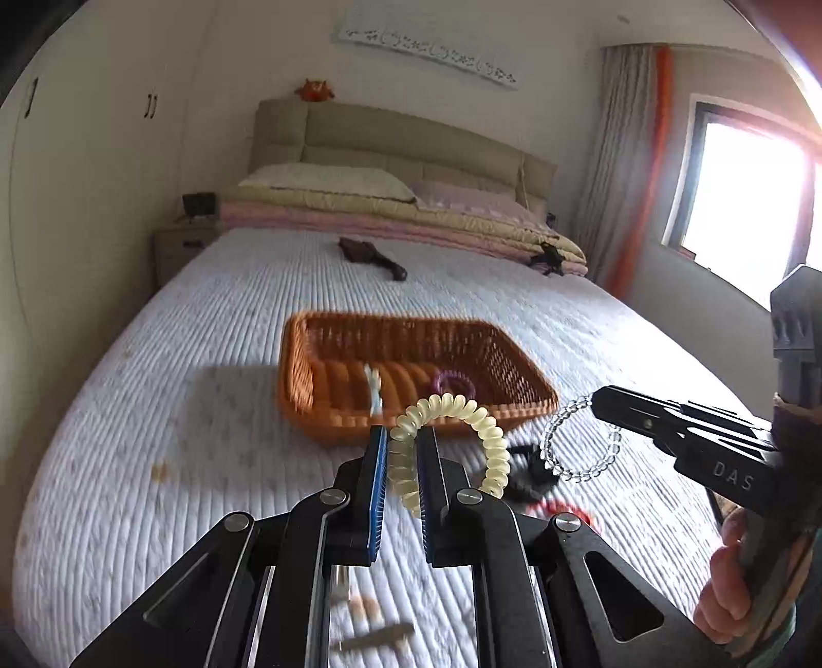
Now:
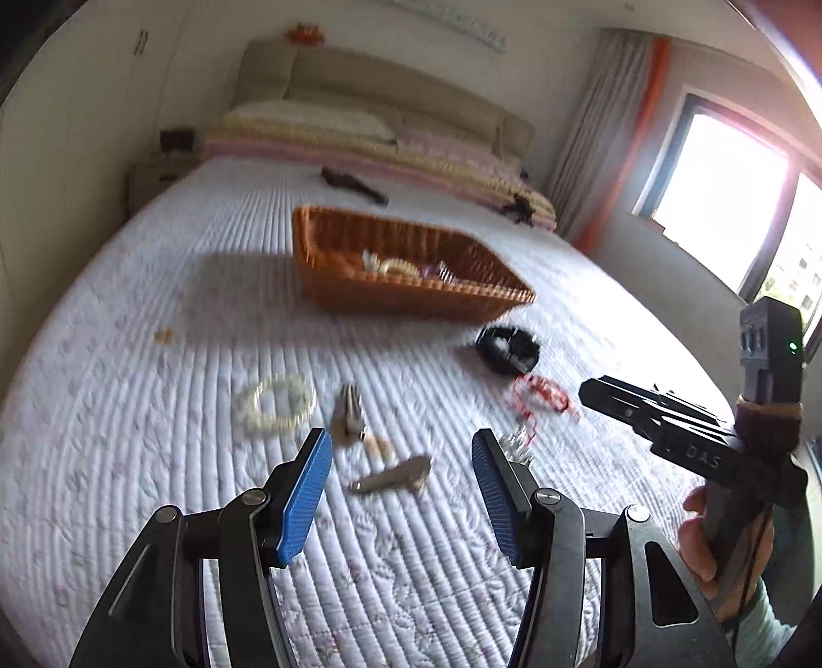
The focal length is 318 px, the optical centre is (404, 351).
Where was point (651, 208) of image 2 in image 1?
[679, 235]
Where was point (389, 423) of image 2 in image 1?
[378, 581]
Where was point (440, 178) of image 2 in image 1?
[464, 234]
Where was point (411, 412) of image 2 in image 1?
[404, 566]
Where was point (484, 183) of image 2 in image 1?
[509, 234]
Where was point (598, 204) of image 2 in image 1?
[627, 239]
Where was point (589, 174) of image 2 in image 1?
[615, 208]
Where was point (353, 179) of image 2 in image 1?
[371, 248]
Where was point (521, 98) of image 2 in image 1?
[537, 136]
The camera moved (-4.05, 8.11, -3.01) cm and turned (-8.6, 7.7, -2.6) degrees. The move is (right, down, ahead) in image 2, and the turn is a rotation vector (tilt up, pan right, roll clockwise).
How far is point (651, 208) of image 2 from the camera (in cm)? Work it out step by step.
Match in image 1: (679, 235)
Lens distortion: too large to triangulate
Depth ≈ 151.7 cm
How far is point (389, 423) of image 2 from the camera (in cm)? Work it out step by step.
Match in image 1: (378, 581)
Lens distortion: too large to triangulate
Depth ≈ 23.6 cm
